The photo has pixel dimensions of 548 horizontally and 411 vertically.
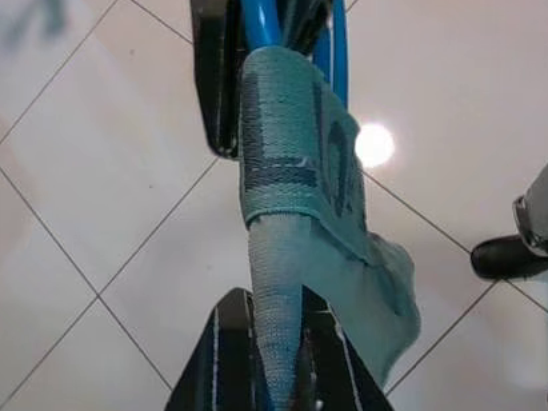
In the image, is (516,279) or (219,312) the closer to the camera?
(219,312)

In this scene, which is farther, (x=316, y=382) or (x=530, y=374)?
(x=530, y=374)

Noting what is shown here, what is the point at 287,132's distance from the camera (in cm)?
10.8

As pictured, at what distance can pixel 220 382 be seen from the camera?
2.87 inches

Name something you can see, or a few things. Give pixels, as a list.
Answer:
- band (280, 196)

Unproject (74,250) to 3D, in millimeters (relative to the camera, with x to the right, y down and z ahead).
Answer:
(-439, 98, 1158)

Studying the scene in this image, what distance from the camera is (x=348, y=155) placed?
0.446ft

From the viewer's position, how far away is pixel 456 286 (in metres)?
0.902

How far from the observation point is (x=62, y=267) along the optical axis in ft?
3.785

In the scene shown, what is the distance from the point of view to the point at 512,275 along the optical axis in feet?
2.692

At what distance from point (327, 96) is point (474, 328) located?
83.5 cm

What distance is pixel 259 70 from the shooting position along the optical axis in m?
0.114

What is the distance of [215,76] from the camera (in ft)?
0.453

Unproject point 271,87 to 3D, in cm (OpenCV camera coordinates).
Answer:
(-0.1, -2.4, 11.3)

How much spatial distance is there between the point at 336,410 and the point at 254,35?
84 millimetres

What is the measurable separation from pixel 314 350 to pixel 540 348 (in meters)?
0.884

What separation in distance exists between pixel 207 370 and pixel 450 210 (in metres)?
0.912
